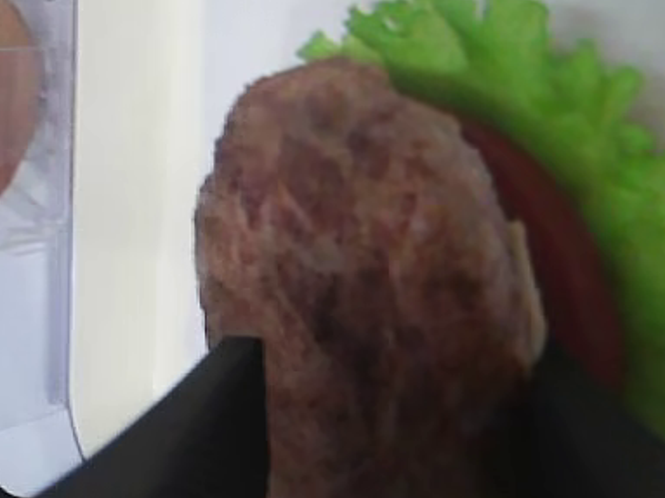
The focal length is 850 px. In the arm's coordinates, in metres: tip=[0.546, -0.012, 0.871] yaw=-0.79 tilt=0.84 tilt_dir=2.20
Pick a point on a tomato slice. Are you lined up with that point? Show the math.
Tomato slice: at (572, 276)
Where the gripper would land if lowered vertically: (390, 380)
Error right in the image ≈ 0.015 m
Error up in the image ≈ 0.015 m
Image right, in the arm's axes = (cos(yaw), sin(yaw)) = (cos(-0.79), sin(-0.79)) = (0.704, -0.710)
Image up, in the arm's axes = (-sin(yaw), cos(yaw)) = (0.710, 0.704)
Move = error right · image right + error up · image up = 0.015 · (0.704, -0.710) + 0.015 · (0.710, 0.704) = (0.021, 0.000) m
Goal = tip + move = (0.546, -0.012) + (0.021, 0.000) = (0.567, -0.012) m
Distance to move = √(0.021² + 0.000²) = 0.021 m
Lined up (within 0.02 m)? 0.021 ≥ 0.02, so no
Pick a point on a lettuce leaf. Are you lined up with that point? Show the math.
Lettuce leaf: at (483, 59)
Where the gripper would land if lowered vertically: (390, 380)
Error right in the image ≈ -0.009 m (measured in the arm's xy plane; from this camera angle, the point appears right of the landing spot)
Error up in the image ≈ 0.044 m
Image right, in the arm's axes = (cos(yaw), sin(yaw)) = (cos(-0.79), sin(-0.79)) = (0.704, -0.710)
Image up, in the arm's axes = (-sin(yaw), cos(yaw)) = (0.710, 0.704)
Move = error right · image right + error up · image up = -0.009 · (0.704, -0.710) + 0.044 · (0.710, 0.704) = (0.025, 0.037) m
Goal = tip + move = (0.546, -0.012) + (0.025, 0.037) = (0.571, 0.025) m
Distance to move = √(0.025² + 0.037²) = 0.045 m
Lined up (within 0.02 m)? 0.045 ≥ 0.02, so no
